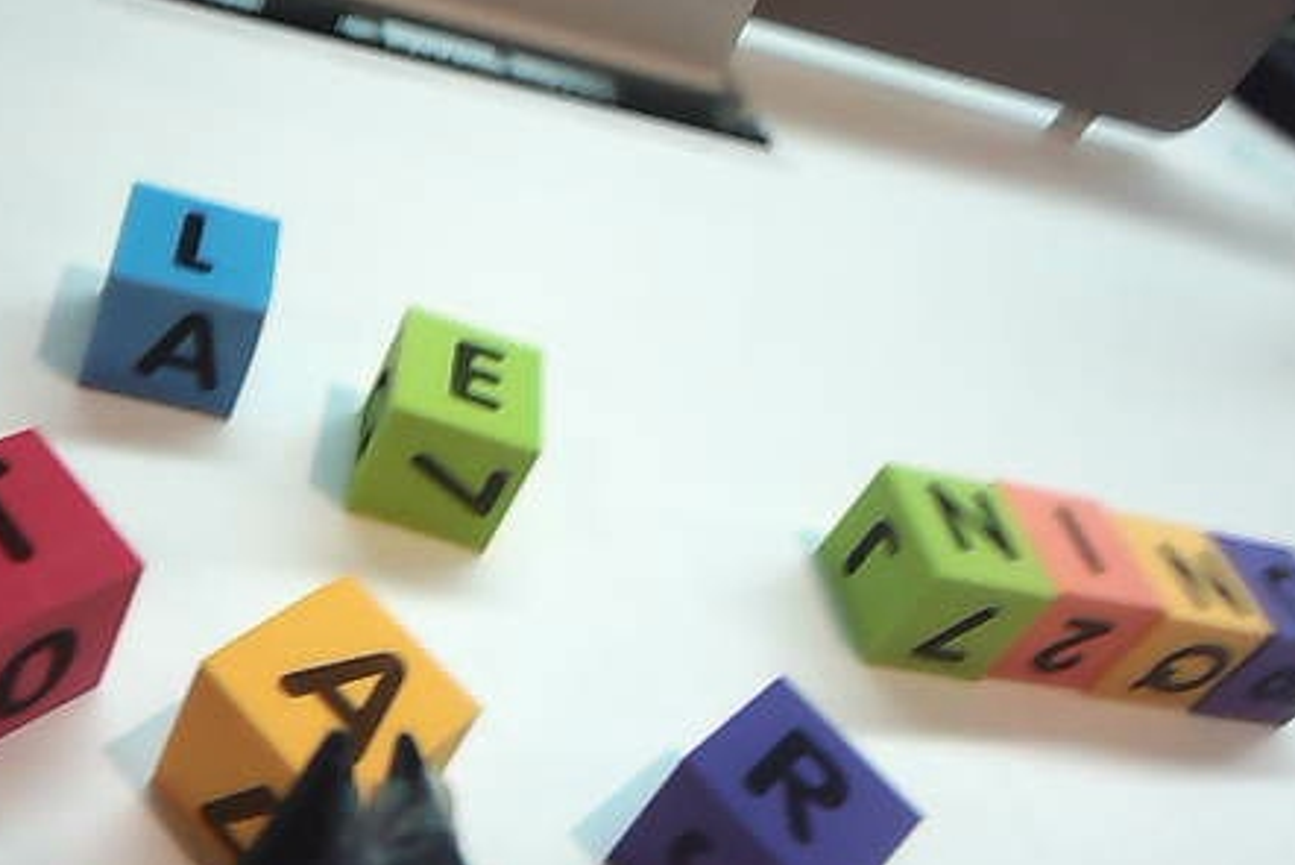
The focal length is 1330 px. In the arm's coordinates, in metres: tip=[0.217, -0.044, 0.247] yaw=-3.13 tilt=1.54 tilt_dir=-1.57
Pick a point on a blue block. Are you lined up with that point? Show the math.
Blue block: pixel (194, 262)
Where the gripper would land if lowered vertically: below the picture
Offset right in the picture ≈ -0.039 m
Offset up in the picture ≈ 0.299 m
Picture right, in the arm's axes = (cos(yaw), sin(yaw)) = (cos(-3.13), sin(-3.13)) = (-1.000, -0.012)
Picture up, in the arm's axes = (-sin(yaw), cos(yaw)) = (0.012, -1.000)
Move = offset right × picture right + offset up × picture up = -0.039 × (-1.000, -0.012) + 0.299 × (0.012, -1.000) = (0.043, -0.299) m
Target = tip + move = (0.217, -0.044) + (0.043, -0.299) = (0.260, -0.343) m
Length of the move = √(0.043² + (-0.299)²) = 0.302 m
Lined up (within 0.02 m)? 0.302 ≥ 0.02, so no
